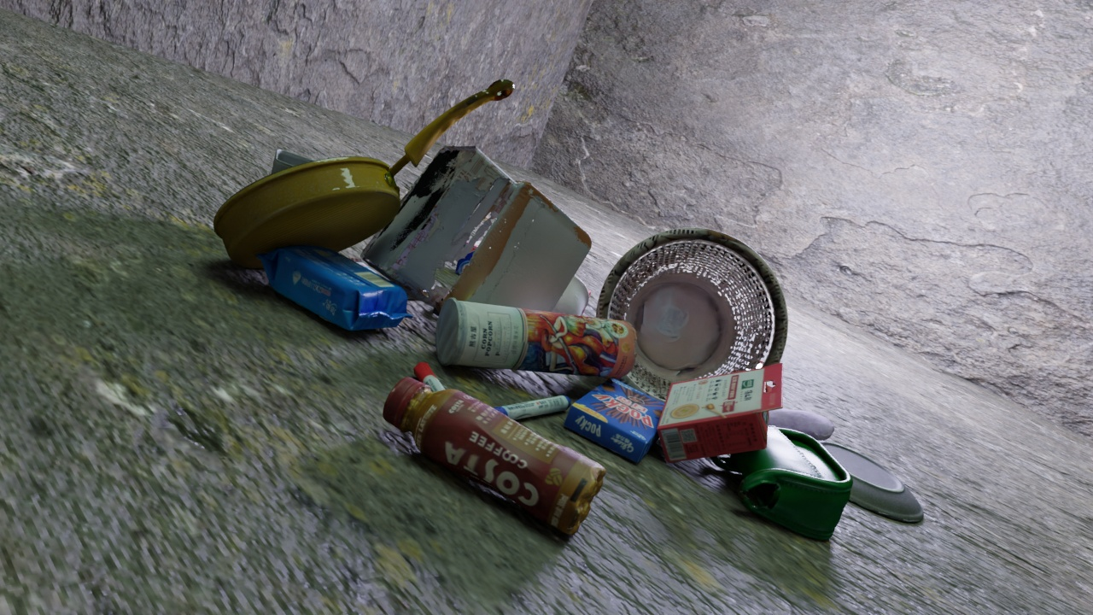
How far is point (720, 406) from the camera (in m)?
0.798
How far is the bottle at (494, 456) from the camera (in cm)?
60.2
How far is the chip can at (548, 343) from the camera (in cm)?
85.7
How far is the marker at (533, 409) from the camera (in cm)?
76.8
